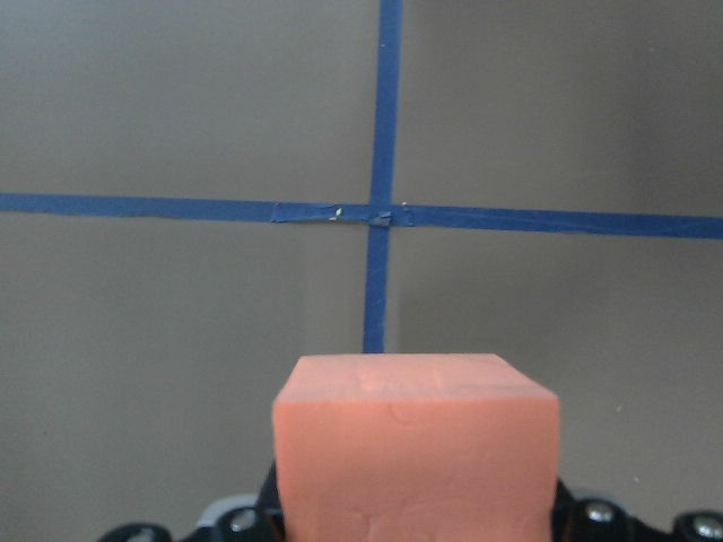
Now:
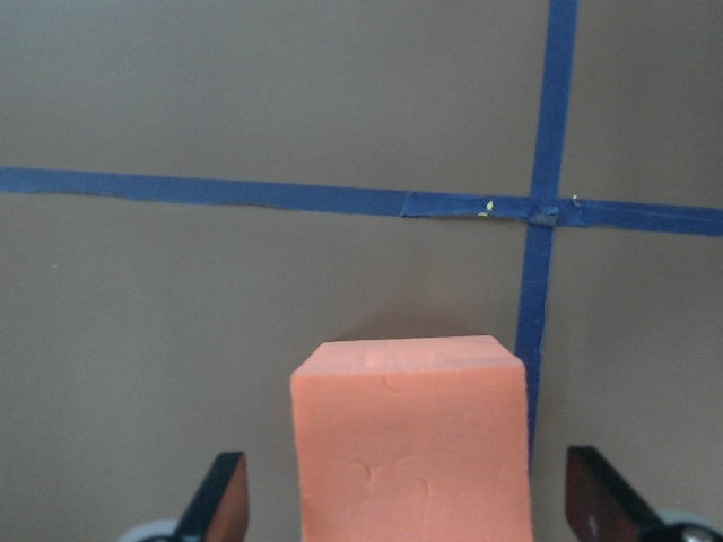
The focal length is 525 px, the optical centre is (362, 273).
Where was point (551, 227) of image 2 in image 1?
[387, 227]
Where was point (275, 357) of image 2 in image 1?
[175, 337]
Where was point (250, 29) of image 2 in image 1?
[149, 78]
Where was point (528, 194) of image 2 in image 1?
[368, 202]
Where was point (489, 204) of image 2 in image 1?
[338, 211]
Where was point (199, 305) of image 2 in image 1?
[114, 297]
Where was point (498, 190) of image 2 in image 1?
[345, 199]
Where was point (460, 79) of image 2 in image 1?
[313, 113]
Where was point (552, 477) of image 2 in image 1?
hidden
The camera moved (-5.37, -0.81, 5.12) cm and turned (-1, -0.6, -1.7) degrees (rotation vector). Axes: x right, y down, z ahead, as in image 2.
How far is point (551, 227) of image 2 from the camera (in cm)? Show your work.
Same point in image 1: (387, 227)
Lens distortion: small
Without the rotation = (387, 227) rotated by (1, 0.6, 1.7) degrees = (394, 219)
Disparity in x = 394 − 551 = -157 px
Pixels from centre = 394 − 362 = 32 px
Depth = (focal length × move right − pixels from centre × move ahead) ÷ disparity = (525 × (-5.37) − 32 × 5.12) ÷ (-157) = (-2819.25 − 163.84) ÷ (-157) = -2983.09 ÷ (-157) = 19.0 cm
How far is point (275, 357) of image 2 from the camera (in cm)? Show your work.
Same point in image 1: (175, 337)
Lens distortion: small
Without the rotation = (175, 337) rotated by (1, 0.6, 1.7) degrees = (180, 322)
Disparity in x = 180 − 275 = -95 px
Pixels from centre = 180 − 362 = -182 px
Depth = (focal length × move right − pixels from centre × move ahead) ÷ disparity = (525 × (-5.37) − (-182) × 5.12) ÷ (-95) = (-2819.25 − (-931.84)) ÷ (-95) = -1887.41 ÷ (-95) = 19.9 cm
